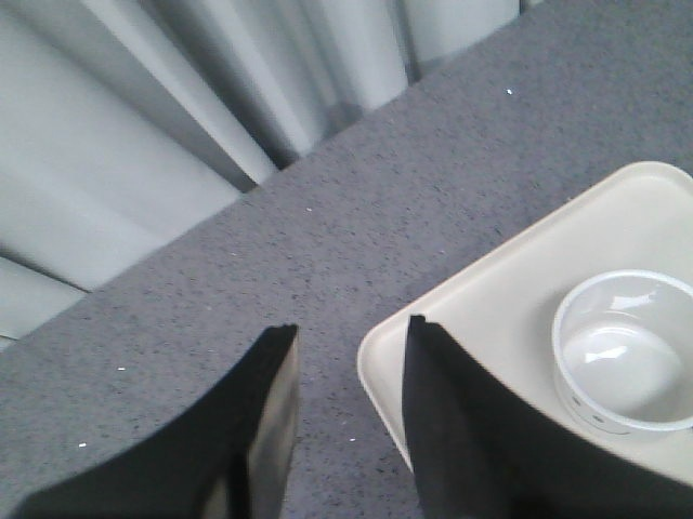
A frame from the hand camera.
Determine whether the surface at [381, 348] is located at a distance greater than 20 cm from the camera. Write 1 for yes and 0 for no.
1

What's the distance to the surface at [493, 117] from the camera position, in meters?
Maybe 0.509 m.

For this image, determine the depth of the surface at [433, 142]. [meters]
The camera is 0.515 m from the surface at [433, 142].

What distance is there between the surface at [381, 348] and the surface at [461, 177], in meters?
approx 0.173 m

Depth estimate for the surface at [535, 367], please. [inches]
Maybe 15.6 in.

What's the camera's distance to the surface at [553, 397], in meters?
The depth is 0.384 m.

